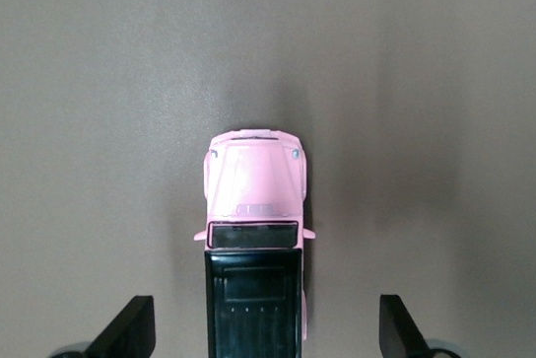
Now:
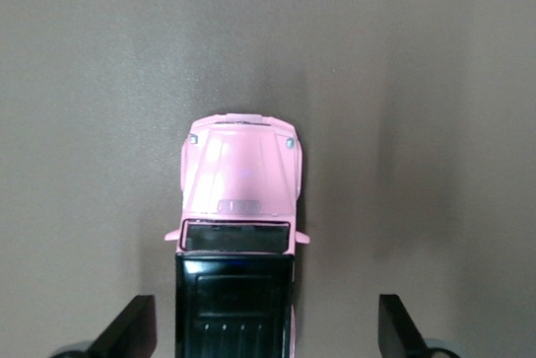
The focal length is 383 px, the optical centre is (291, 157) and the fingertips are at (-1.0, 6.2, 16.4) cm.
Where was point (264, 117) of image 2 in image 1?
[272, 132]
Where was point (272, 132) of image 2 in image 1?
[280, 145]
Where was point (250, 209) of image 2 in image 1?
[264, 211]
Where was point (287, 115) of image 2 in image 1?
[292, 126]
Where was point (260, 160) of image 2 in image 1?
[271, 169]
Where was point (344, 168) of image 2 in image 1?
[344, 168]
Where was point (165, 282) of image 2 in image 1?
[195, 274]
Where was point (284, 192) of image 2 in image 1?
[292, 196]
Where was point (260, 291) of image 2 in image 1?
[274, 280]
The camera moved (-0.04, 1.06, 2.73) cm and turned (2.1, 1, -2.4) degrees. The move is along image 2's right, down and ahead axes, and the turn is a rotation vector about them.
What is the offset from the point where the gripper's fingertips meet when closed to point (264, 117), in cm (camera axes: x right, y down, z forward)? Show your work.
In image 1: (272, 132)
Lens distortion: small
Corrected for the turn = (272, 132) rotated by (-2.1, -1, 2.4) degrees = (266, 145)
Shift in y = 145 - 117 = 28 px
Pixels from centre = 145 - 157 = -12 px
Depth = (focal length × move down - pixels from centre × move ahead) / shift = (383 × 1.06 - (-12) × 2.73) / 28 = (405.98 - (-32.76)) / 28 = 438.74 / 28 = 15.7 cm
Right of the camera = (x - centre x) × depth / focal length = (264 - 291) × 15.7 / 383 = -1.1 cm
Down from the camera = (y - centre y) × depth / focal length = (117 - 157) × 15.7 / 383 = -1.6 cm
From the fingertips = (right, down, depth) - fingertips = (-1.1, -1.6, 15.7) - (-1.0, 6.2, 16.4) = (-0.1, -7.8, -0.7) cm
Would the fingertips close on that exact spot? no
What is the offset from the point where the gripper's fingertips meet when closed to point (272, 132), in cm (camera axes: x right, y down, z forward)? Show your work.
In image 1: (280, 145)
Lens distortion: small
Corrected for the turn = (280, 145) rotated by (-2.1, -1, 2.4) degrees = (274, 158)
Shift in y = 158 - 132 = 26 px
Pixels from centre = 158 - 157 = 1 px
Depth = (focal length × move down - pixels from centre × move ahead) / shift = (383 × 1.06 - 1 × 2.73) / 26 = (405.98 - 2.73) / 26 = 403.25 / 26 = 15.5 cm
Right of the camera = (x - centre x) × depth / focal length = (272 - 291) × 15.5 / 383 = -0.8 cm
Down from the camera = (y - centre y) × depth / focal length = (132 - 157) × 15.5 / 383 = -1.0 cm
From the fingertips = (right, down, depth) - fingertips = (-0.8, -1.0, 15.5) - (-1.0, 6.2, 16.4) = (0.2, -7.2, -0.9) cm
Would the fingertips close on that exact spot? no
